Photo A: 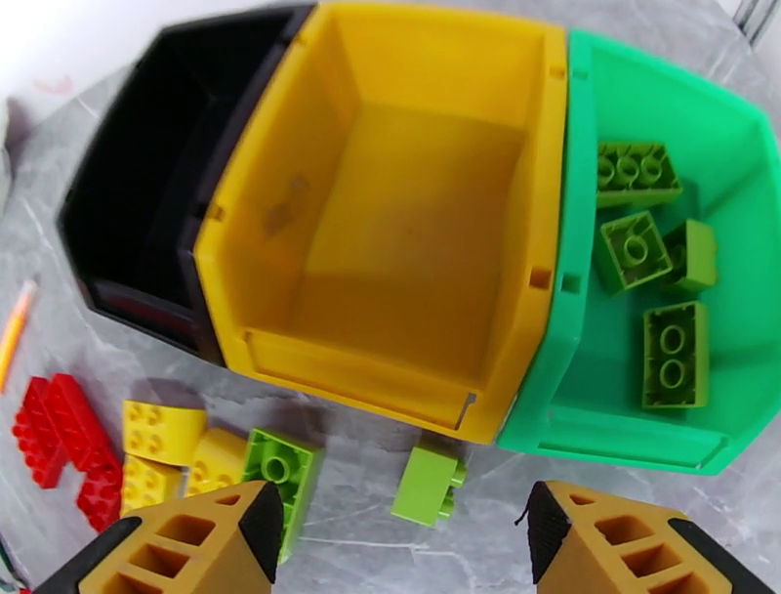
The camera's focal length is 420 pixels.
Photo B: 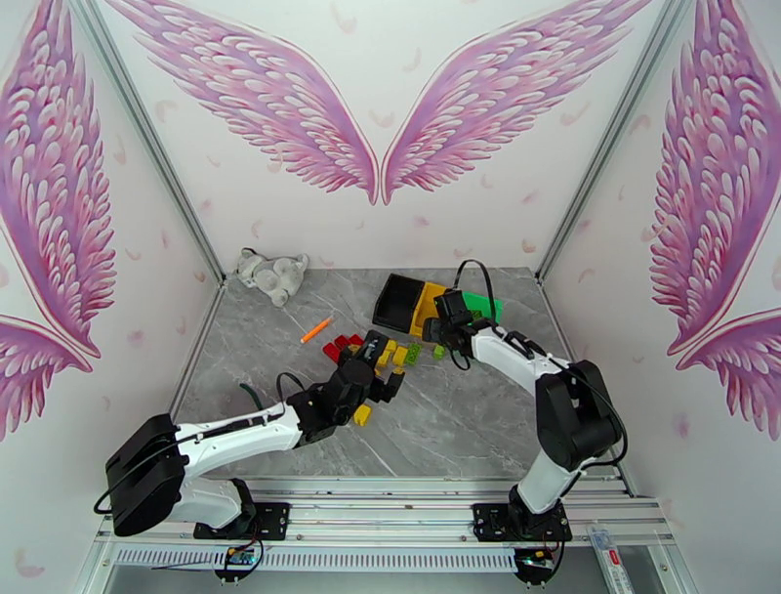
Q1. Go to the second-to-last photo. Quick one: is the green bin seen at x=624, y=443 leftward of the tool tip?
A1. No

